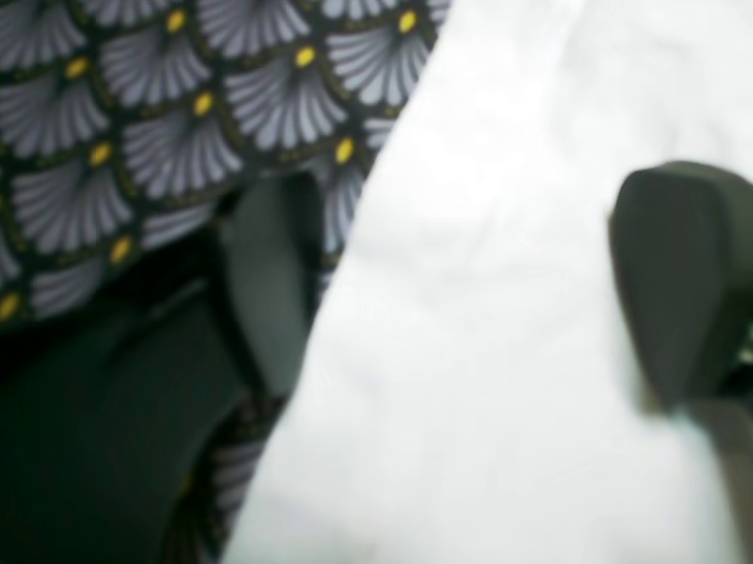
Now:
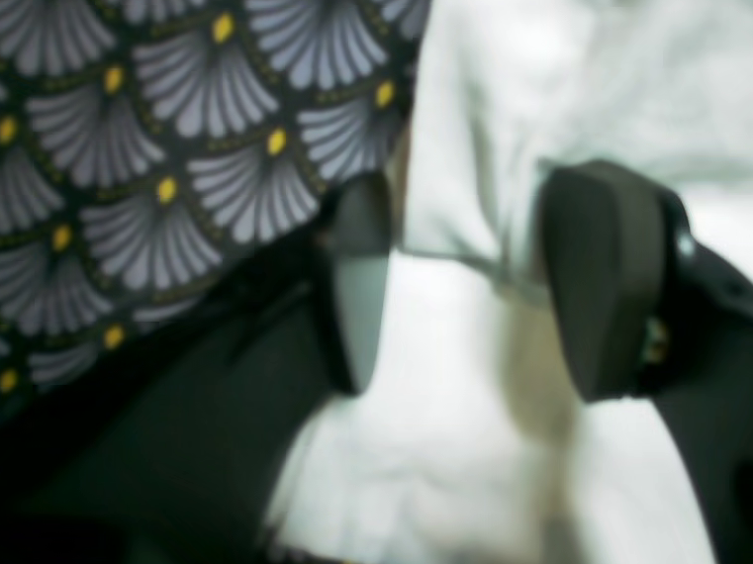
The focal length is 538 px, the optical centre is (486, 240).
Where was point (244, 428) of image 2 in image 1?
on the gripper
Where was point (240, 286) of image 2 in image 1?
on the gripper
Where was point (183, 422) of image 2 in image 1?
on the gripper
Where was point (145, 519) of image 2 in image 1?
on the gripper
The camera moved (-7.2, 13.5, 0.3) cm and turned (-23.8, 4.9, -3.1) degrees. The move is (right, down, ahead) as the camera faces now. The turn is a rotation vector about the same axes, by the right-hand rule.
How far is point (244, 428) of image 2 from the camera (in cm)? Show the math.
In image 1: it moves with the camera, so can't triangulate
Depth ~ 7.5 cm
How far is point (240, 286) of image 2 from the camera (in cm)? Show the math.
In image 1: it moves with the camera, so can't triangulate
Depth ~ 8.0 cm
